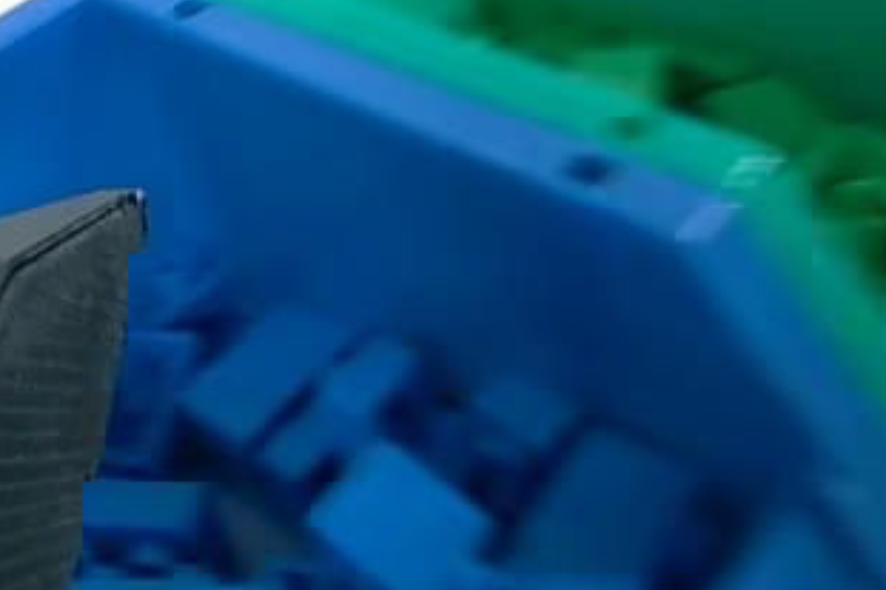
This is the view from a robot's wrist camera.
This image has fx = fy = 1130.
Give the true size of the small blue block @ (348, 406) along its longest axis.
3.2 cm

what is distance of the small blue block @ (348, 406) to the camera
19.5 cm

